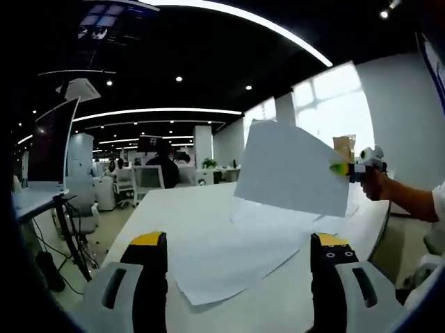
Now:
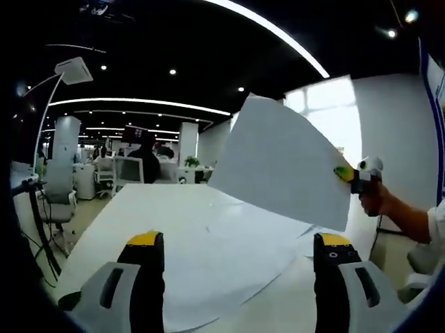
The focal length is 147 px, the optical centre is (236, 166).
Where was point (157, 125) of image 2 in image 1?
[170, 132]
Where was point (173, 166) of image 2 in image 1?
[191, 170]
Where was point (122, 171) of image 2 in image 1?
[141, 180]
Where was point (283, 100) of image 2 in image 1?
[291, 94]
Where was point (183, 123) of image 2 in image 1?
[196, 127]
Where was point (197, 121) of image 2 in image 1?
[209, 123]
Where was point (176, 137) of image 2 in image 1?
[191, 140]
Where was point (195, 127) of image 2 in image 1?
[208, 130]
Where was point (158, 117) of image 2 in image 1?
[171, 124]
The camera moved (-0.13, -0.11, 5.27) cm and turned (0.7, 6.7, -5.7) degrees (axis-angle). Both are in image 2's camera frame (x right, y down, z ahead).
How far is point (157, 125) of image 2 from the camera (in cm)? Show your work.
Same point in image 1: (170, 132)
Lens distortion: too large to triangulate
Estimated depth ≈ 548.9 cm
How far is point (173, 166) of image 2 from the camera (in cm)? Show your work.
Same point in image 1: (191, 170)
Lens distortion: small
Corrected for the turn = (191, 170) rotated by (-0.7, -6.7, 5.7) degrees = (171, 166)
Parallax in x = 171 - 173 = -2 px, too small to triangulate
Estimated depth ≈ 230.4 cm
